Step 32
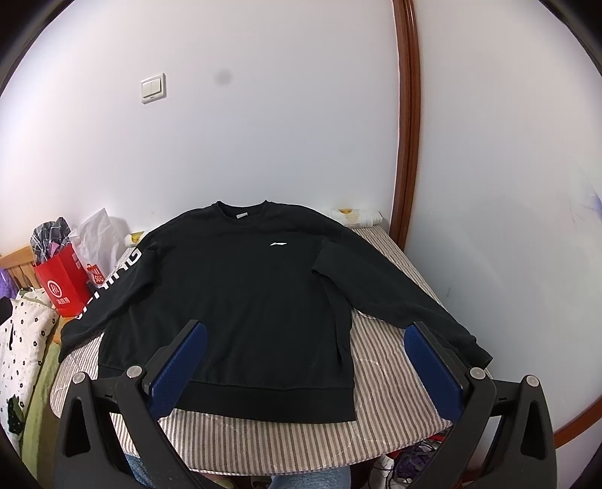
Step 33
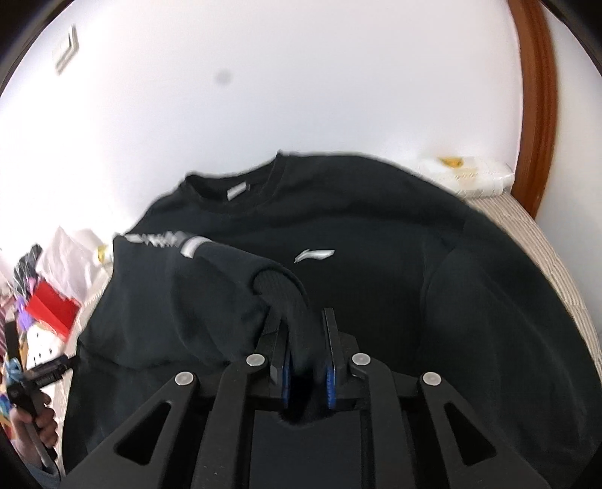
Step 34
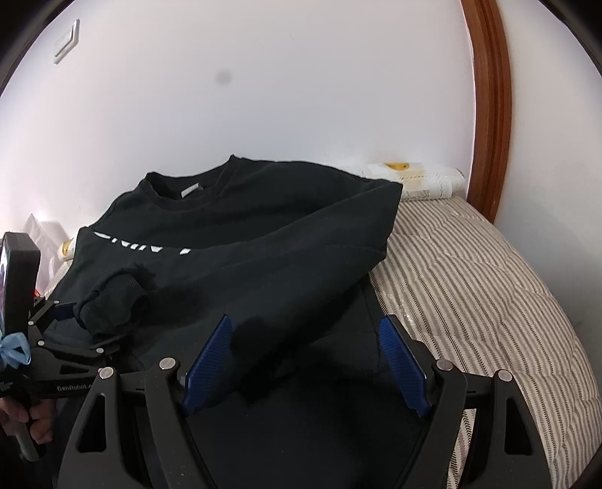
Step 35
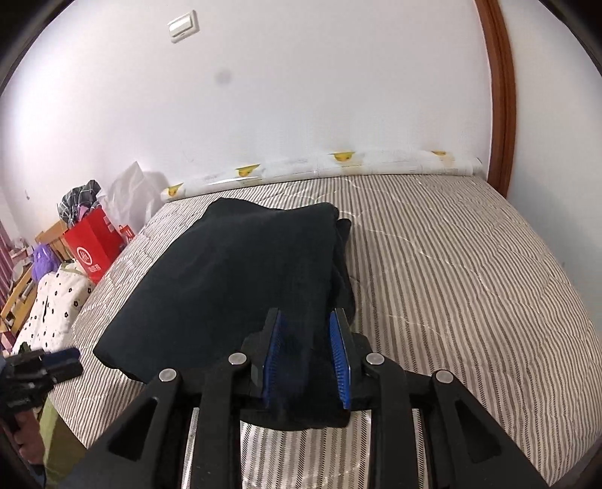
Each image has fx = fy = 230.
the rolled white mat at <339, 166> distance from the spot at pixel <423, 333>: 42.9 cm.
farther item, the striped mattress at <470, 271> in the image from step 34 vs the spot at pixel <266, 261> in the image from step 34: The striped mattress at <470, 271> in the image from step 34.
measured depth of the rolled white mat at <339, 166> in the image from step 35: 51.6 cm.
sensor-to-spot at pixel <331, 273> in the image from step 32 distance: 49.0 cm.
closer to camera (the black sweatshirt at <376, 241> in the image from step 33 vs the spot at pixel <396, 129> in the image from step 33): The black sweatshirt at <376, 241> in the image from step 33.
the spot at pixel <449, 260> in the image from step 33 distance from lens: 18.1 cm.
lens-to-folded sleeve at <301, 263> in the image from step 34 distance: 17.2 cm.
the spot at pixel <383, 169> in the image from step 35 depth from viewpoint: 49.8 cm.
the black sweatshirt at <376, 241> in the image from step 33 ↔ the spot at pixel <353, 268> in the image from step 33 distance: 4.5 cm.
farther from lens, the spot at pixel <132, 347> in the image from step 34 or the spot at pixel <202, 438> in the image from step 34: The spot at pixel <132, 347> in the image from step 34.
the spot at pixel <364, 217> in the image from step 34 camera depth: 20.2 cm.
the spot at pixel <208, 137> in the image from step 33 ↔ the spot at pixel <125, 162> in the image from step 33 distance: 19.3 cm.
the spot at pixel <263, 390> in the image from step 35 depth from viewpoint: 6.5 cm.
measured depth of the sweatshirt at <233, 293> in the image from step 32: 48.4 cm.
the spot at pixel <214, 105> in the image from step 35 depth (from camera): 48.6 cm.
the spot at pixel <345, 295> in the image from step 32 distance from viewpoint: 46.3 cm.
